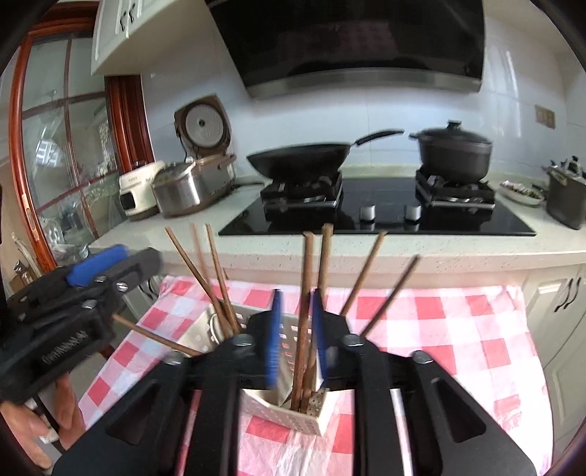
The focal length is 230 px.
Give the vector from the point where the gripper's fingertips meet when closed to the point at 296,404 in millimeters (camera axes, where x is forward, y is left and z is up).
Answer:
(44, -1, -116)

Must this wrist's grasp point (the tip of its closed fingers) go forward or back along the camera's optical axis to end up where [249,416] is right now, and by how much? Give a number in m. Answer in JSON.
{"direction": "forward", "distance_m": 0.106}

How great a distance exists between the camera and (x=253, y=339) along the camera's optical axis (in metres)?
0.079

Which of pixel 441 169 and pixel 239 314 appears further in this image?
pixel 441 169

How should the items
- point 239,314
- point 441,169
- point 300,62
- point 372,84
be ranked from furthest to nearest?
point 372,84, point 300,62, point 441,169, point 239,314

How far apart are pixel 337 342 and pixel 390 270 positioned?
33.4 centimetres

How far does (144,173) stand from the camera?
780 millimetres

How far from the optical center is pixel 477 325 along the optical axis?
279 millimetres

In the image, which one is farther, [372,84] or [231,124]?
[231,124]

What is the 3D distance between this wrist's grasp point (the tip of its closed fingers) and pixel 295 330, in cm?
10.1

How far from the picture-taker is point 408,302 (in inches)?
14.71

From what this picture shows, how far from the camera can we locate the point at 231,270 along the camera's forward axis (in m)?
0.501

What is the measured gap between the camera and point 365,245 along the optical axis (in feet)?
1.312

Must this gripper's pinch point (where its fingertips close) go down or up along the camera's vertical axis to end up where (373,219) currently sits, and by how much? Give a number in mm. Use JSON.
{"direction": "up", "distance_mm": 87}

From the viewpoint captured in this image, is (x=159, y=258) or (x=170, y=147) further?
(x=170, y=147)

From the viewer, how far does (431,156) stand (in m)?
0.483

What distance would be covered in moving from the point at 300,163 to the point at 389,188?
0.305 m

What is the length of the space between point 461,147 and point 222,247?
614 mm

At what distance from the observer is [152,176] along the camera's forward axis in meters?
0.808

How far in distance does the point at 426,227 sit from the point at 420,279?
11.4 cm

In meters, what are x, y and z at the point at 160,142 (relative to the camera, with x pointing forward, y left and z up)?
(1.039, 0.768, 0.571)

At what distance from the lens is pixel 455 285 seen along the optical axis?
1.184ft

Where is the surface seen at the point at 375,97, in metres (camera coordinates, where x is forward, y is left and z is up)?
(0.700, -0.314, 0.555)

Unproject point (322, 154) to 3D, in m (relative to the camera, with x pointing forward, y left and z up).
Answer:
(0.520, -0.069, 0.215)

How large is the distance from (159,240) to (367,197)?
0.623 meters

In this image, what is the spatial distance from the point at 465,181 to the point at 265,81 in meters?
0.734

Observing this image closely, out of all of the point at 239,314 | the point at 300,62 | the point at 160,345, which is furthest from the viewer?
the point at 300,62
